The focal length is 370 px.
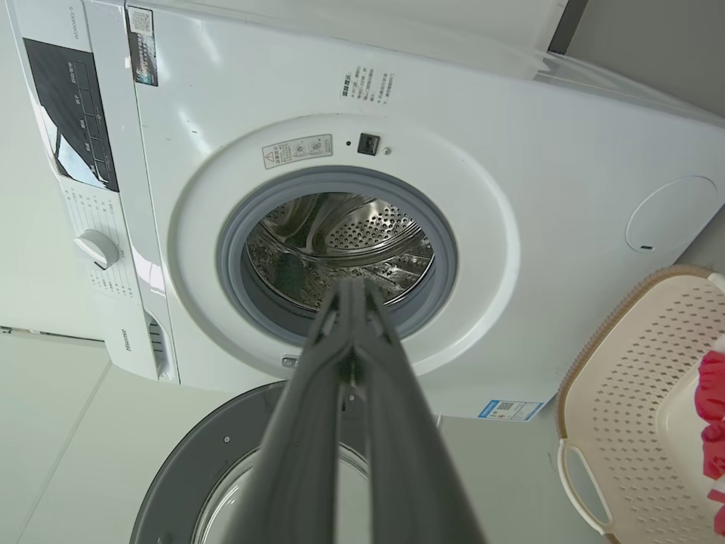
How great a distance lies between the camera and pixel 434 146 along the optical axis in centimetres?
42.2

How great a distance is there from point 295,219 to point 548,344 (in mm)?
602

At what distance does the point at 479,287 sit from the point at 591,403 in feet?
0.746

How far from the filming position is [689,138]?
41.4cm

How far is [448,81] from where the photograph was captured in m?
0.363

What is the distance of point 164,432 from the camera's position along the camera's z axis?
117.1 centimetres

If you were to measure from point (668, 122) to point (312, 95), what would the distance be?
1.248 ft

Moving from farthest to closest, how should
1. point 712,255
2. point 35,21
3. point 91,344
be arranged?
point 91,344
point 712,255
point 35,21

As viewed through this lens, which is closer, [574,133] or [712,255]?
[574,133]

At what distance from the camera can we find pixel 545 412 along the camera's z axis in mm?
804

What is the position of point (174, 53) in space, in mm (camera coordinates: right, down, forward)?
(-178, -207, 341)

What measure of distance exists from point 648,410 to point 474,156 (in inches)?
17.81

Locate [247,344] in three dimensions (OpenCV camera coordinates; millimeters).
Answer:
(-201, 127, 642)

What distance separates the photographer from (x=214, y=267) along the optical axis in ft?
1.731

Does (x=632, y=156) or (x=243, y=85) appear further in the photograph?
(x=632, y=156)

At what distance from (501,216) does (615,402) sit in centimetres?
32.1

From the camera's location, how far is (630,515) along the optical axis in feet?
1.460

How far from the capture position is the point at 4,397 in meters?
1.192

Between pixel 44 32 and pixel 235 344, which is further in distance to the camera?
pixel 235 344

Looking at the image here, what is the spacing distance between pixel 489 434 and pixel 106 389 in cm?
126.7

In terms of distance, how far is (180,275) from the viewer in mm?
531

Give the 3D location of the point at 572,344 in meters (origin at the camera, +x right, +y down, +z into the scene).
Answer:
(0.348, 0.121, 0.633)

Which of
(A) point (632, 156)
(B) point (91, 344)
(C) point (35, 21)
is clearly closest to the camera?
(C) point (35, 21)
